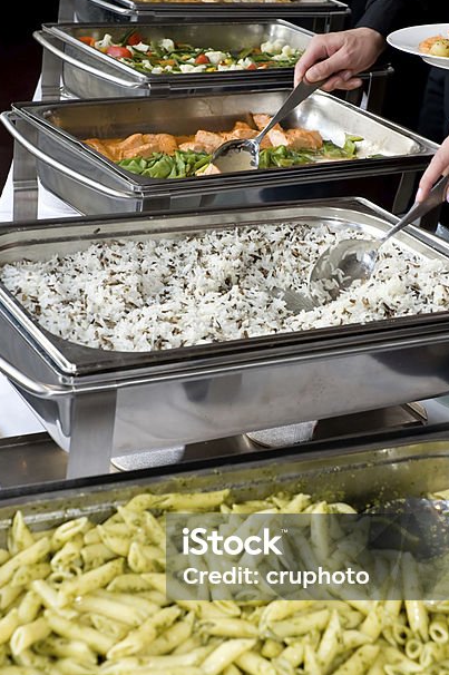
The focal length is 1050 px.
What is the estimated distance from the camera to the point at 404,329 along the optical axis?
3.90 feet

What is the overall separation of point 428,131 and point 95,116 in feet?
3.69

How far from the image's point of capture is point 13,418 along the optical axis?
1.25 meters

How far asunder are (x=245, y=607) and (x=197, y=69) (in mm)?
1630

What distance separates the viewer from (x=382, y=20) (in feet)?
6.70

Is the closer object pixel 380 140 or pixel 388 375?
pixel 388 375

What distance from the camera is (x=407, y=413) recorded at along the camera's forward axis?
135 cm

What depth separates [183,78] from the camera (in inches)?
80.9

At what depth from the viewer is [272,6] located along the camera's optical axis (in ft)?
8.64

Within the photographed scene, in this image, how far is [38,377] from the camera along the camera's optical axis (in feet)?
3.43

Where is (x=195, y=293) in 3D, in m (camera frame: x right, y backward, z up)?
(-0.03, -1.26, 0.05)

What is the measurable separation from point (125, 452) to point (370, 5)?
1.34 metres

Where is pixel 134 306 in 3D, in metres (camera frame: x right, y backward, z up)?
(-0.10, -1.21, 0.04)

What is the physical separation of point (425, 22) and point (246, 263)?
103 centimetres

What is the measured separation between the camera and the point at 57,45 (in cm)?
224

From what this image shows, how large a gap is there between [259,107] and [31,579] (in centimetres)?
145

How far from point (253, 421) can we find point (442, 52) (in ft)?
2.72

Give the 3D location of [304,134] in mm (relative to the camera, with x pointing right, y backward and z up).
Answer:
(152, -2005, 385)

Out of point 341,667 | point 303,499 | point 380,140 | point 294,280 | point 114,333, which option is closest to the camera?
point 341,667

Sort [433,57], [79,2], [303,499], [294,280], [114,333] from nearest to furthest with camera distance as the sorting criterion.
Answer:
[303,499], [114,333], [294,280], [433,57], [79,2]

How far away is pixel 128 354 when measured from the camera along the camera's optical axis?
3.42ft

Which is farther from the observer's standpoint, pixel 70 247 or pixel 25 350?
pixel 70 247

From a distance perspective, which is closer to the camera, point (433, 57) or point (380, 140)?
point (433, 57)
